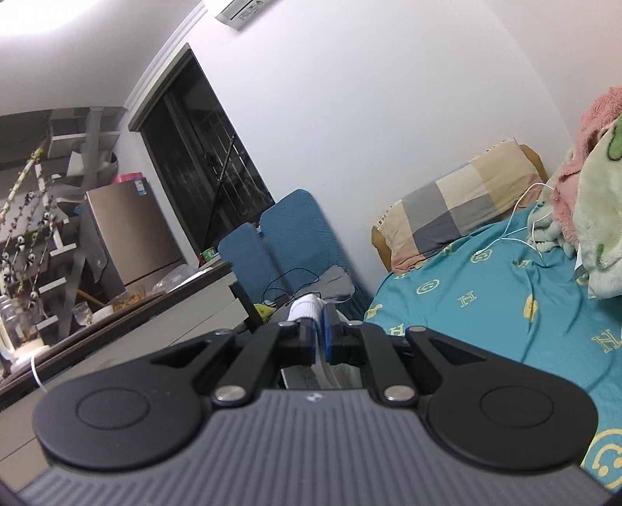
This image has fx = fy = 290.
the checked pillow at (454, 198)–the spot at (267, 53) distance: 50.1 in
sensor-to-spot at (406, 16) distance: 41.1 in
front-most of the spot at (462, 354), the checked pillow at (454, 198): the spot at (462, 354)
the spot at (410, 115) depth value: 47.3 in
sensor-to-spot at (267, 53) distance: 54.7 in
depth of the spot at (321, 47): 49.9 in
camera range to the spot at (490, 118): 41.1 in
the spot at (413, 34) depth from viewpoint: 42.0 in
